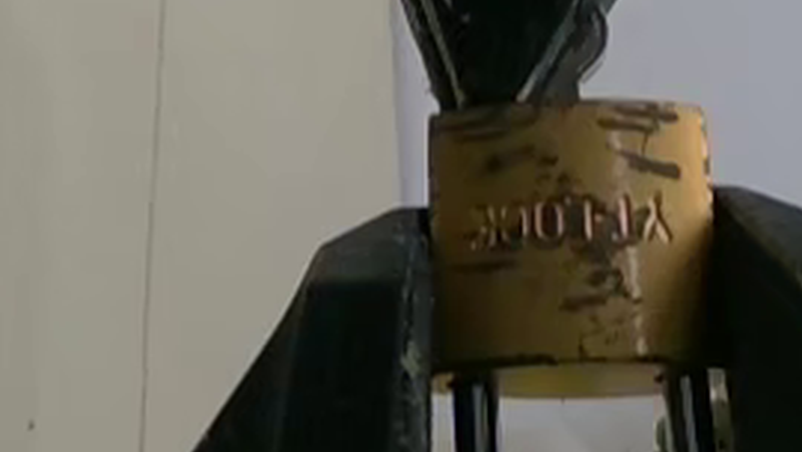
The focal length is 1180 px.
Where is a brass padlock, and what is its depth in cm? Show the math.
Pixel: (571, 212)
Edges: (571, 105), (571, 396)
Span in the image = 396 - 105 = 291 px
Actual span: about 2.4 cm
Depth = focal length * actual span / span in the image = 1180 * 2.4 / 291 = 9.7 cm
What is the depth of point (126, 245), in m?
0.343
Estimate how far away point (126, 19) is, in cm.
36.4
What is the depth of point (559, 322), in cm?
9.0
